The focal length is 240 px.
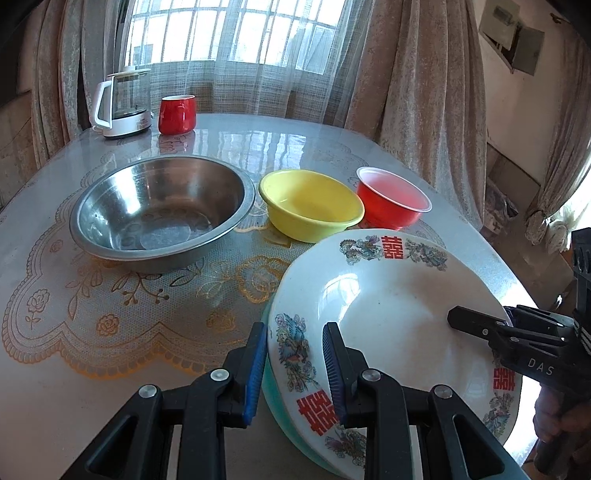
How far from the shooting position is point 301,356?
0.363 ft

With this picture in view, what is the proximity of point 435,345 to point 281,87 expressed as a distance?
3.502 feet

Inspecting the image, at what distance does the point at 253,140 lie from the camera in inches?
19.50

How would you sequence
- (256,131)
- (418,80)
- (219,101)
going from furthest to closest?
(219,101) > (418,80) > (256,131)

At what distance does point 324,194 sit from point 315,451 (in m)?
0.27

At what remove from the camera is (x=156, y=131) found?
0.47 m

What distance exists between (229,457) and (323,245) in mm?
155

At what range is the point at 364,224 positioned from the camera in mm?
315

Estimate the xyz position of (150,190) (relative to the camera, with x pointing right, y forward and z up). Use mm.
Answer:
(-160, 231, 59)

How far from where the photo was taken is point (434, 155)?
2.849 ft

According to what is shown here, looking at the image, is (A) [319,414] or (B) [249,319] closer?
(A) [319,414]

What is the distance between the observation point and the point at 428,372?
0.456 feet

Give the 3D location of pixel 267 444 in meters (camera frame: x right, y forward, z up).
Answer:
(-0.017, 0.104, -0.120)

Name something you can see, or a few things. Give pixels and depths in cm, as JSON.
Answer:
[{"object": "steel bowl", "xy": [163, 214], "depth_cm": 23.9}]

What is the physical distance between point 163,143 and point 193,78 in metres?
0.62

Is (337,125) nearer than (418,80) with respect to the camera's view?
No

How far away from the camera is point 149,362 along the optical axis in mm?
125

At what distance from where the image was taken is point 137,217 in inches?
8.77
